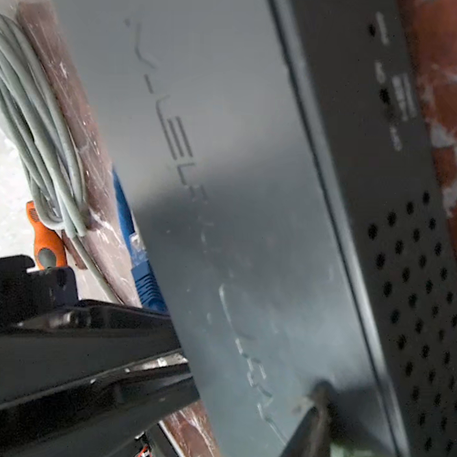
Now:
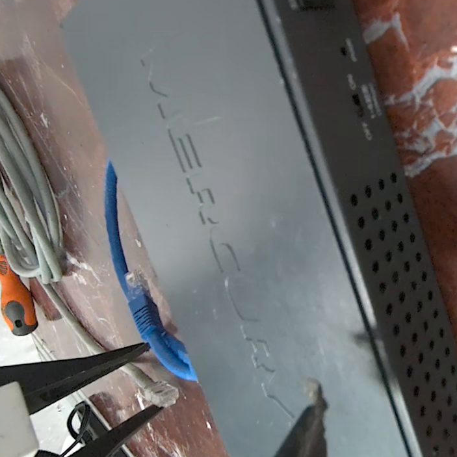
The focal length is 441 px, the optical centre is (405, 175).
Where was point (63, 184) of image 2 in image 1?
[83, 140]
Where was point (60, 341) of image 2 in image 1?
[88, 290]
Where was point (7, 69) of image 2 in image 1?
[28, 13]
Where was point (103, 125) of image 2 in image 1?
[98, 83]
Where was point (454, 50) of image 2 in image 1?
out of view
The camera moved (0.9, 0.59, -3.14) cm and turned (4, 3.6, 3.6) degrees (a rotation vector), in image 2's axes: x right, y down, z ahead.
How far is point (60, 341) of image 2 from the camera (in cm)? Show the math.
Match in image 1: (88, 290)
Lens distortion: small, but non-square pixels can throw off triangulation
Depth by eye: about 52.5 cm
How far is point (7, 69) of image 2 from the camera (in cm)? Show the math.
Match in image 1: (28, 13)
Lens distortion: small, but non-square pixels can throw off triangulation
Depth by eye: about 31.6 cm
